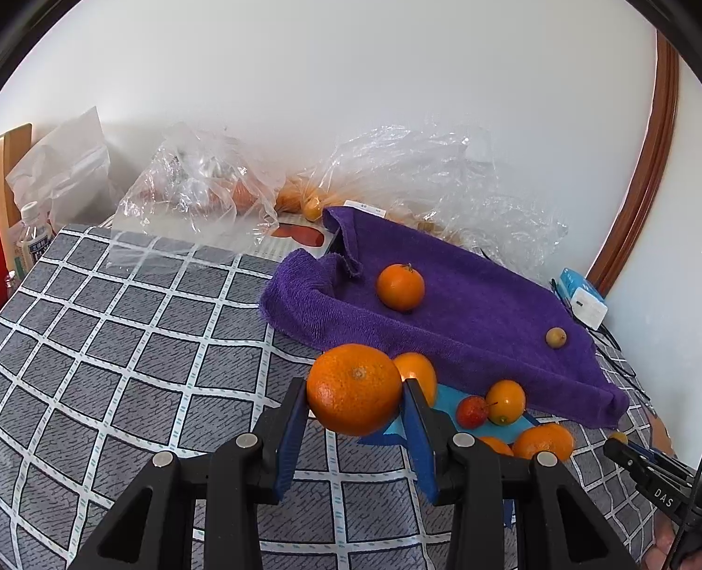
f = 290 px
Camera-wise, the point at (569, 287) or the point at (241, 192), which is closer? the point at (241, 192)
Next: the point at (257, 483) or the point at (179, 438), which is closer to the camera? the point at (257, 483)
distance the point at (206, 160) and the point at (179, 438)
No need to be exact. about 29cm
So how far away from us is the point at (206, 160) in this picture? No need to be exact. about 28cm
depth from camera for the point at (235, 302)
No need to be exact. about 20cm
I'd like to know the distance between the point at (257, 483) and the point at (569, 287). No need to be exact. about 62cm
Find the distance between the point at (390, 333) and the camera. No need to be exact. about 18cm
